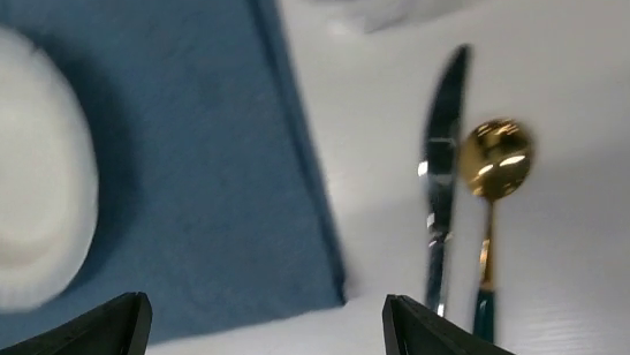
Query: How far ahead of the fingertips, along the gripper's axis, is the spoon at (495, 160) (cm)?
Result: Approx. 12.8 centimeters
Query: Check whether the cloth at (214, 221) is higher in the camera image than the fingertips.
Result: Yes
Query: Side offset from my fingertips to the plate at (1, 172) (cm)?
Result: 22.5 centimeters to the left
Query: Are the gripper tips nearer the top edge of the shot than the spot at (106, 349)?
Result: Yes
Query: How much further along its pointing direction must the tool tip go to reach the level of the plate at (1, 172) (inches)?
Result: Approx. 7.9 inches
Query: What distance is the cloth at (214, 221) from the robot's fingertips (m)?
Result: Approx. 0.183 meters
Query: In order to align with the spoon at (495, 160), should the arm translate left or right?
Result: Right
